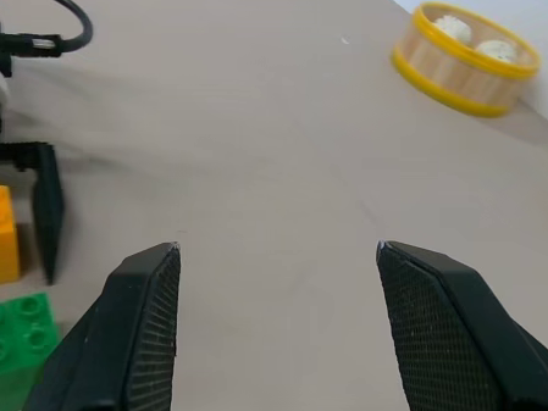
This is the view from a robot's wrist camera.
Question: Compute the depth of the green cube at (5, 355) in camera coordinates. I need it in inches.
Answer: 6.9 in.

Question: Need depth of the point at (125, 375) from the camera. I need it in inches.
Answer: It's roughly 2.3 in from the lens.

Question: For my depth test, please say which of the point at (45, 154) and the point at (109, 306) is the farther object.
Answer: My answer is the point at (45, 154).

Question: the point at (114, 287) further than 2 in from cam
Answer: yes

Question: Estimate how far the green cube at (5, 355) lies from the point at (114, 287) in the physical scene. I need it in inches.
Answer: Somewhere around 5.3 in.

